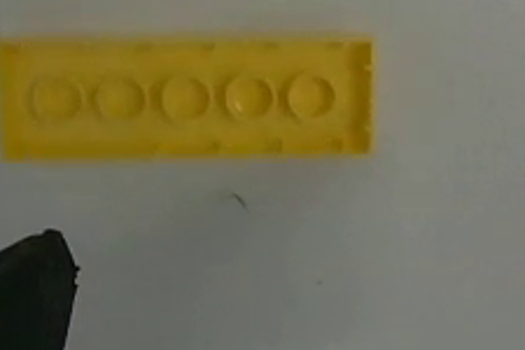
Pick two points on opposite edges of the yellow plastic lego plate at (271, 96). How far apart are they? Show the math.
Real size ≈ 3.1 cm
Edges: (183, 38), (183, 157)
Size in the image = 157 - 38 = 119 px
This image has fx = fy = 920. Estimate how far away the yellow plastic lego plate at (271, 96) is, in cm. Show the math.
Distance = focal length * real size / size in the image = 920 * 3.1 / 119 = 24.0 cm
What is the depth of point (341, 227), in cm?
25.6
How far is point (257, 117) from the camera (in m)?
0.239
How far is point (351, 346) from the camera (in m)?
0.265
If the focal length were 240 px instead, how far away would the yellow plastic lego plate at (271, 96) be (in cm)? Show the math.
Distance = focal length * real size / size in the image = 240 * 3.1 / 119 = 6.3 cm
